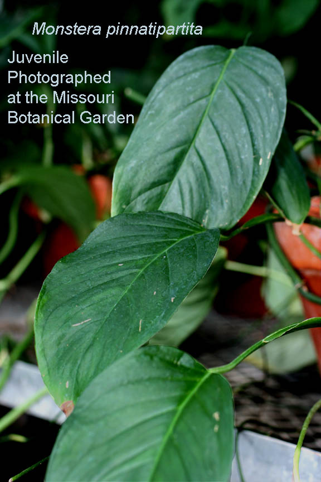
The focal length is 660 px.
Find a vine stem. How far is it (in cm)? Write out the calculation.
Position in the image: (256, 271)
Endpoints: (224, 264), (288, 278)
Size in the image = sqrt((288 - 224)^2 + (278 - 264)^2) = 66 px
Actual size ≈ 5.3 cm
Depth = focal length * actual size / size in the image = 660 * 5.3 / 66 = 53.0 cm
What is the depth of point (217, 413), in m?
0.278
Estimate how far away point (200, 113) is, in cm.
36.4
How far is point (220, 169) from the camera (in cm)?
35.4
